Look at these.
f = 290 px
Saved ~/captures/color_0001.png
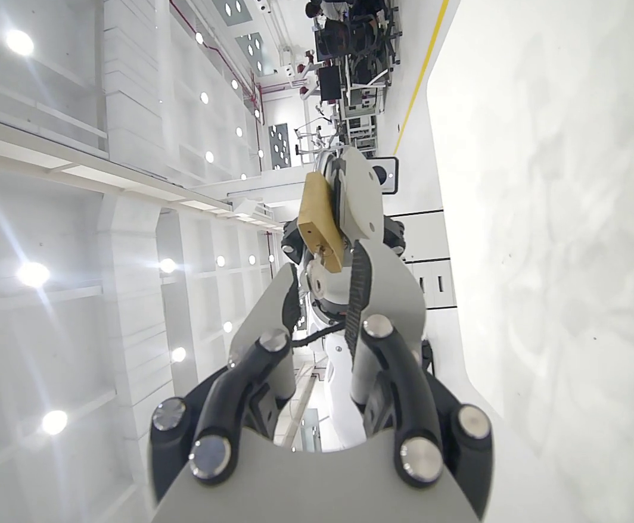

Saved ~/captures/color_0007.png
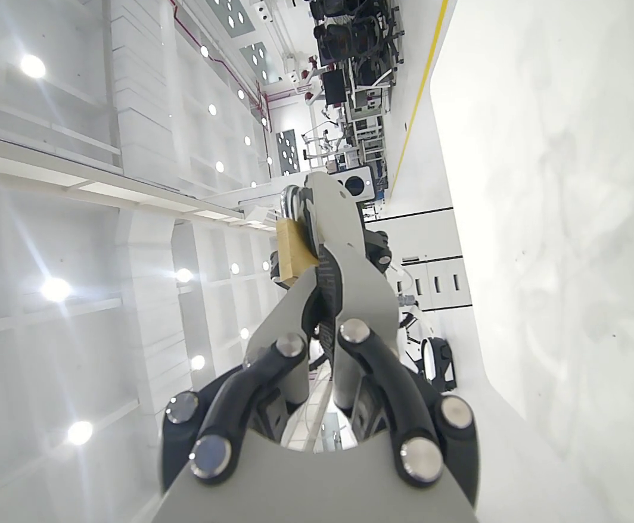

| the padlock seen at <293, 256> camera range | 0.18 m |
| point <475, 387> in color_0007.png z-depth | 2.54 m |
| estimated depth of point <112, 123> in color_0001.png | 3.86 m |
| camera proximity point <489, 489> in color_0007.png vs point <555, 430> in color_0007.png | point <555, 430> in color_0007.png |
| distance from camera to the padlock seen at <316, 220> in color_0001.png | 0.20 m |
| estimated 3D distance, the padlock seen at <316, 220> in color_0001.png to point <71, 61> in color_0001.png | 5.53 m |
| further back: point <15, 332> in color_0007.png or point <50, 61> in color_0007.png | point <50, 61> in color_0007.png |
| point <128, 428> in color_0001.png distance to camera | 3.65 m |
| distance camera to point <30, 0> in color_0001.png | 2.88 m |
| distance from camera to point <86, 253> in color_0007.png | 3.57 m |
